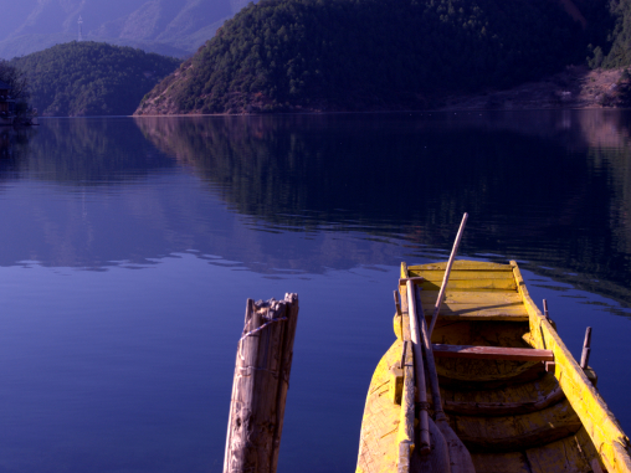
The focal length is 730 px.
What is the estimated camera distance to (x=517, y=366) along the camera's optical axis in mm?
8892

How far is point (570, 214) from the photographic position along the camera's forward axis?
24.3 metres

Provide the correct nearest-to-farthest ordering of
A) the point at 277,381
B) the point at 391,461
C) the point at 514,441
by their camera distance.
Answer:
the point at 277,381
the point at 391,461
the point at 514,441

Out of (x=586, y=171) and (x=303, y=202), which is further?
(x=586, y=171)

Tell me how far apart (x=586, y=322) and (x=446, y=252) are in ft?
17.1

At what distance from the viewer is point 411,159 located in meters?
42.8

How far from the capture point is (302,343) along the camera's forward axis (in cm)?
1207

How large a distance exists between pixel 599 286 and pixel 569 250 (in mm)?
3413

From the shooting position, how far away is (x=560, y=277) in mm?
16547

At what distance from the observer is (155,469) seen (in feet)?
26.0

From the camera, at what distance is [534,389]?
8389 millimetres

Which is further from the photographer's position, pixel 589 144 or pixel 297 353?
pixel 589 144

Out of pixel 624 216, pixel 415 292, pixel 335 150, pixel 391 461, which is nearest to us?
pixel 391 461

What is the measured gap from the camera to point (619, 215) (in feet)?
78.3

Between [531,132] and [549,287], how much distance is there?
176 feet

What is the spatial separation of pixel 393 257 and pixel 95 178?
22442mm

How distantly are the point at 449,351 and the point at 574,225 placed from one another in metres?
15.2

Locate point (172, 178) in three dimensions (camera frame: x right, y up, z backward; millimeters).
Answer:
(-7055, 2865, -35392)

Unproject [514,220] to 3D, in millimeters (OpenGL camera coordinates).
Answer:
(6015, 548, -23344)

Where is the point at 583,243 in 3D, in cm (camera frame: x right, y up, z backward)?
(679, -13, -1988)

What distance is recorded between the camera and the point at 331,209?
25.7 m

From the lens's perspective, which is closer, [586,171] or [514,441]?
[514,441]

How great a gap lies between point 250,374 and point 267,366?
4.4 inches
